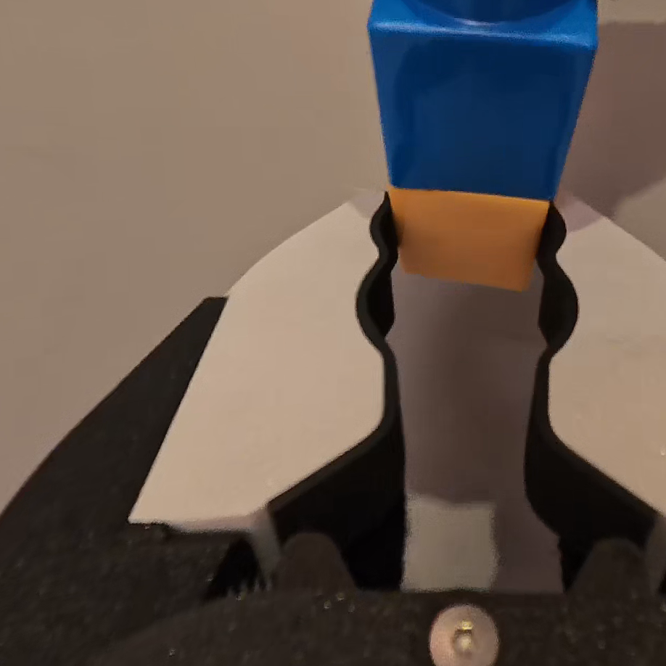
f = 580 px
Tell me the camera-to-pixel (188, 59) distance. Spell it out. twenty-nine centimetres
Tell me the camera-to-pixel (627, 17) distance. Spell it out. twenty-seven centimetres
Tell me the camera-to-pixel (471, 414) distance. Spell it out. twenty-two centimetres
